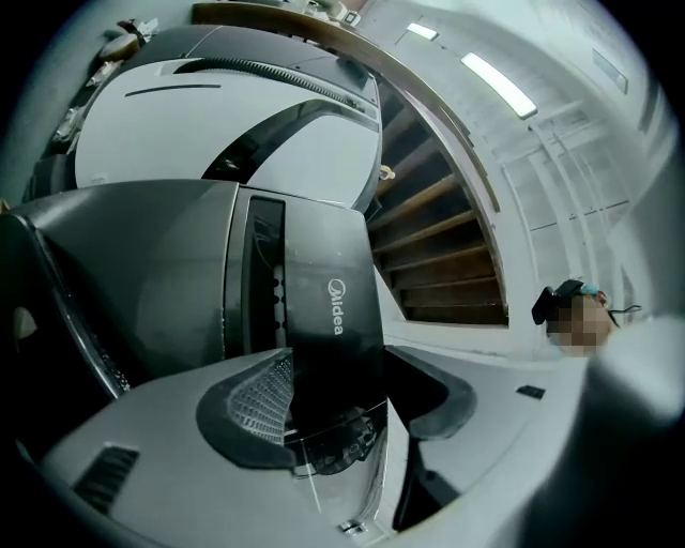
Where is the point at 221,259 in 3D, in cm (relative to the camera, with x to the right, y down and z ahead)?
(-8.1, -0.7, 9.3)

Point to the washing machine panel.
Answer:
[335, 339]

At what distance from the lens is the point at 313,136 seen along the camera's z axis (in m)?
0.305

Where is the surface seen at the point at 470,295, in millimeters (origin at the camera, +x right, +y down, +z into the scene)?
(1179, 237, 1261)

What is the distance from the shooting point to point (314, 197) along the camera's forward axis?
1.204 feet

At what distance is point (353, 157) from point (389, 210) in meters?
1.134

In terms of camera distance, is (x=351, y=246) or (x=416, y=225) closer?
(x=351, y=246)

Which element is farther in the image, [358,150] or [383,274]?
[383,274]

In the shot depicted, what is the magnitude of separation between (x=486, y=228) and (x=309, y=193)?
118.7 cm

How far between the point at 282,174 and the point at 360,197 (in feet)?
0.704

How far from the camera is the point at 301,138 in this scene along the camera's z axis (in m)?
0.294

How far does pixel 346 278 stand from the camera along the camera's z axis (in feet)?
0.460

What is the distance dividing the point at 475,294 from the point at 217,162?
1795 mm

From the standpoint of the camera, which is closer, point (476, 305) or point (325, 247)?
point (325, 247)

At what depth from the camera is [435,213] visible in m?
1.152

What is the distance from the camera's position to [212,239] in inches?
3.65

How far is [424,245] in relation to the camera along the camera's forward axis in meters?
1.413

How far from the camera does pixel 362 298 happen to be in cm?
14.2
